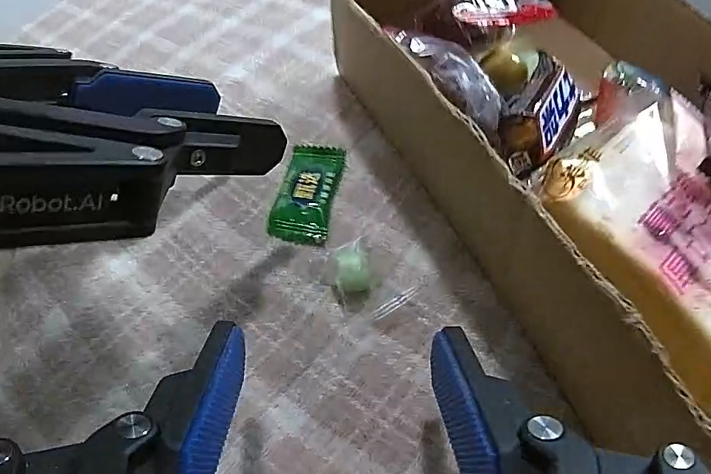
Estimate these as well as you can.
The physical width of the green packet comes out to 23 millimetres.
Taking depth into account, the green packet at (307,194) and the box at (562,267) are 112 millimetres apart.
